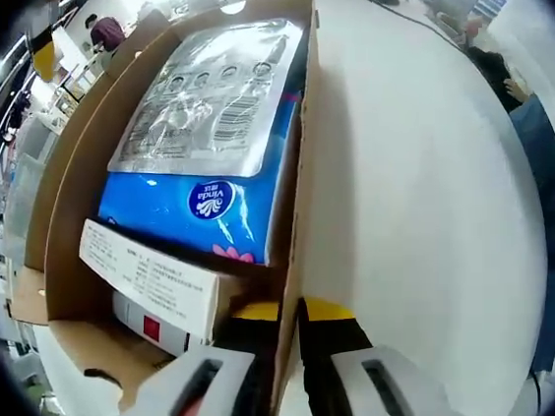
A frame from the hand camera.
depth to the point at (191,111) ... 0.11 metres
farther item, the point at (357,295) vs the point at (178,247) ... the point at (357,295)
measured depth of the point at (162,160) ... 0.10 metres
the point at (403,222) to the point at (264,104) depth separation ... 0.03 metres
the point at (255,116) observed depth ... 0.10 metres
